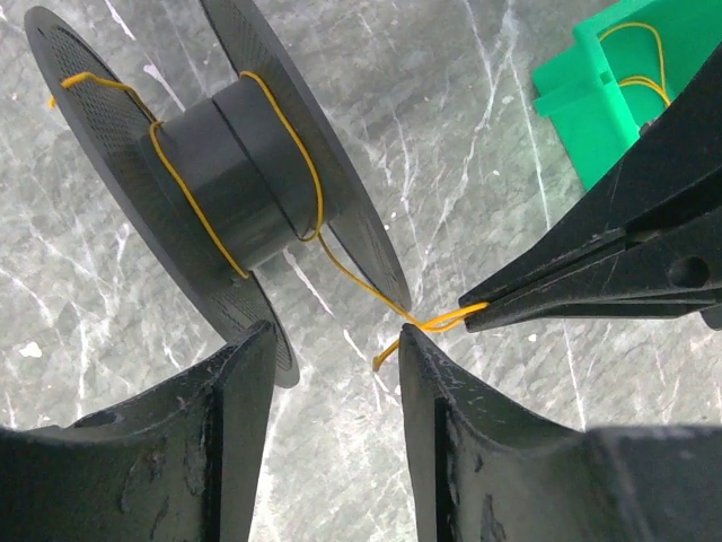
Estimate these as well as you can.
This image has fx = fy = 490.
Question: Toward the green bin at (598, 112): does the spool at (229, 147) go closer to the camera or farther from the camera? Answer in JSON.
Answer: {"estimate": "farther"}

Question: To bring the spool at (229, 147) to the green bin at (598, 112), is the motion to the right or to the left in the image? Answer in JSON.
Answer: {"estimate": "right"}

